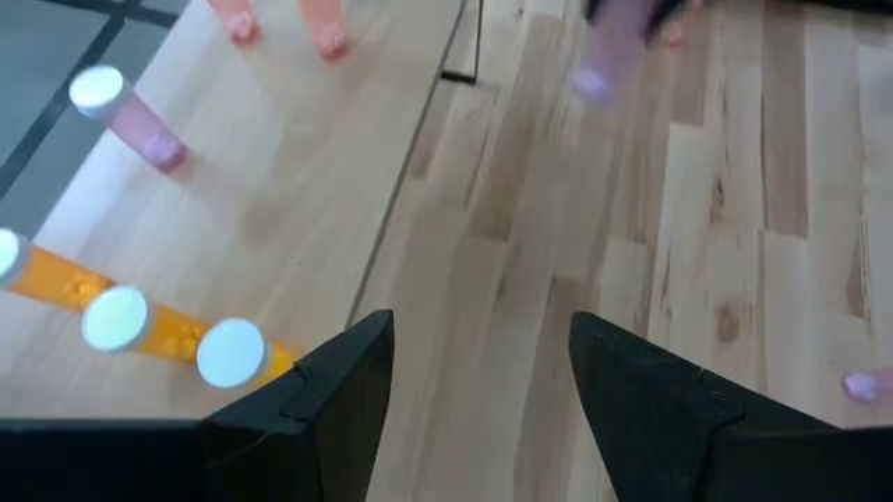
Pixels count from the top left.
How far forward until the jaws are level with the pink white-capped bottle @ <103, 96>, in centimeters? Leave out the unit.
14.2
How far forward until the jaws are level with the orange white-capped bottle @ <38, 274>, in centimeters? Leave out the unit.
9.3
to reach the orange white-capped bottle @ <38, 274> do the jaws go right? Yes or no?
No.
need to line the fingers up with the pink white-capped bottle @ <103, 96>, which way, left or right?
left
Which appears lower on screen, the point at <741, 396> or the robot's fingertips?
The point at <741, 396>.
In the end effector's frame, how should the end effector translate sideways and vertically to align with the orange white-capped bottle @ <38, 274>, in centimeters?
left by 20.0, down by 2.3
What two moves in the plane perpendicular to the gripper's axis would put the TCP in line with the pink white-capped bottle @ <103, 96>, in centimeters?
left by 18.5, up by 5.4
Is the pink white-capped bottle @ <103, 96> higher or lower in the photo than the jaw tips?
Higher.
